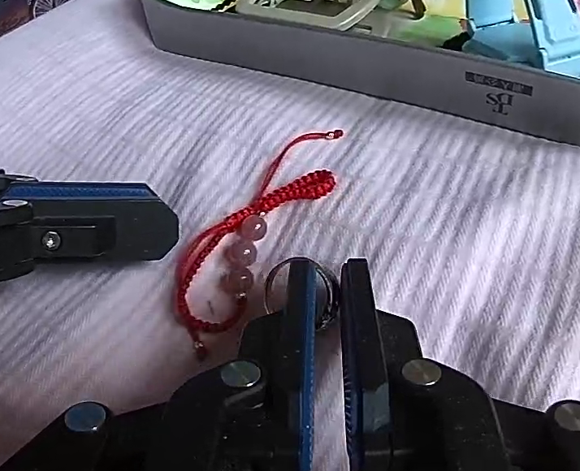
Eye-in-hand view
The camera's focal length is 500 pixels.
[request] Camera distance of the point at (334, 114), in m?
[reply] Somewhere near 0.182 metres.
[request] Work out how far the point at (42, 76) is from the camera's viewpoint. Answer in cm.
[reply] It's roughly 21.6 centimetres from the lens.
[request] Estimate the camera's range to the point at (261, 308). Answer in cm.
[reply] It's roughly 13.7 centimetres from the lens.
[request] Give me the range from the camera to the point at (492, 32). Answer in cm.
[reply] Roughly 17.4 centimetres.
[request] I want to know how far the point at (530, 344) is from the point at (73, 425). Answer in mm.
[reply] It comes to 100 millimetres.
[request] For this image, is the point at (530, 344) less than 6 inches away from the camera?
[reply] yes
